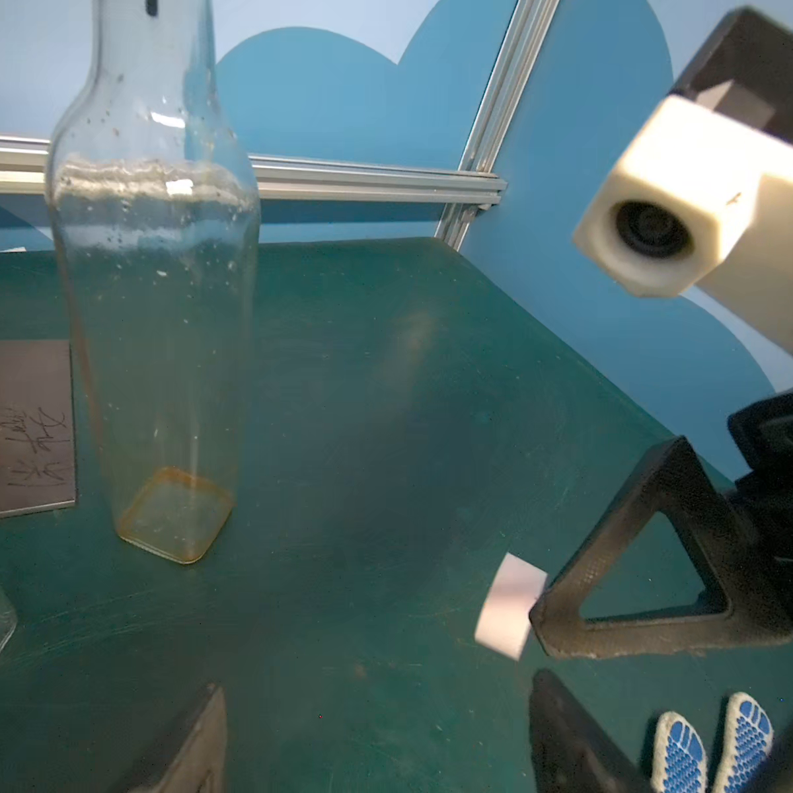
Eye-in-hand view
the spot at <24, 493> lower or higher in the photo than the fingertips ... higher
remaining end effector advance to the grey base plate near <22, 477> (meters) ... 0.15
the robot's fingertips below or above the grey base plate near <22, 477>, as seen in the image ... below
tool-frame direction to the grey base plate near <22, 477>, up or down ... down
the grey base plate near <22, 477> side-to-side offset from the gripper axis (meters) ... left: 0.20
